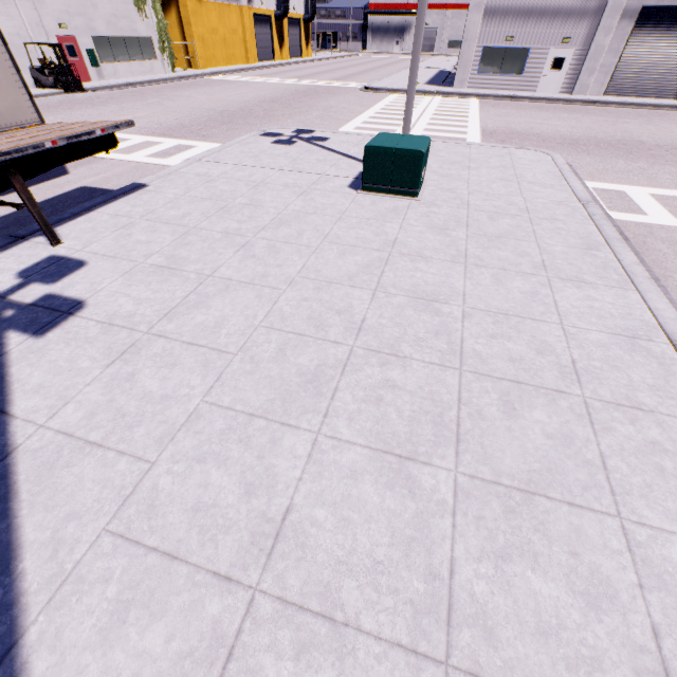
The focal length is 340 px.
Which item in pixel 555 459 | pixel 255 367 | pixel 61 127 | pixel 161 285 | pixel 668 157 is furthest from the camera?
pixel 668 157

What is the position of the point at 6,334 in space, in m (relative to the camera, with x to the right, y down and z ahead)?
(-4.03, -0.04, 4.11)

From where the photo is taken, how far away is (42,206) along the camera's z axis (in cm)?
774

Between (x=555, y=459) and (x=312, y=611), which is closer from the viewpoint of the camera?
(x=312, y=611)

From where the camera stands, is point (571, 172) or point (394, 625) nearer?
point (394, 625)

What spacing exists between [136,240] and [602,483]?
23.8 feet

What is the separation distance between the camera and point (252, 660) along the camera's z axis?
201 cm

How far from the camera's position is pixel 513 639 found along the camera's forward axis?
2102 millimetres

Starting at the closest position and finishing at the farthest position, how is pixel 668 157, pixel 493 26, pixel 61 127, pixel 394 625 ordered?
1. pixel 394 625
2. pixel 61 127
3. pixel 668 157
4. pixel 493 26

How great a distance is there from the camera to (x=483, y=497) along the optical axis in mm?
2746

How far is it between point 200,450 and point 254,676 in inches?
63.3

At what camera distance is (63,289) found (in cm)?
485

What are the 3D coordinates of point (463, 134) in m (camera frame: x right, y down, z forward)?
(5.30, -8.61, 14.31)

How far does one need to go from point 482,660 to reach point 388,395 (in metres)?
2.03

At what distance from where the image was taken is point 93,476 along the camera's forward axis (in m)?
2.83

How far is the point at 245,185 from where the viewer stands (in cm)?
828

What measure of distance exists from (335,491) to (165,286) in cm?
390

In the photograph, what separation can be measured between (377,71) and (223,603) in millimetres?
49487

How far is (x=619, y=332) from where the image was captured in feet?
14.2

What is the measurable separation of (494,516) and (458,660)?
96cm

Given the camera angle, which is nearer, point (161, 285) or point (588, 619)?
point (588, 619)

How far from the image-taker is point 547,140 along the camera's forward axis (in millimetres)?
13867

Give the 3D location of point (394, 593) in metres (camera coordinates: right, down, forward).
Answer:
(0.37, 1.71, 2.26)
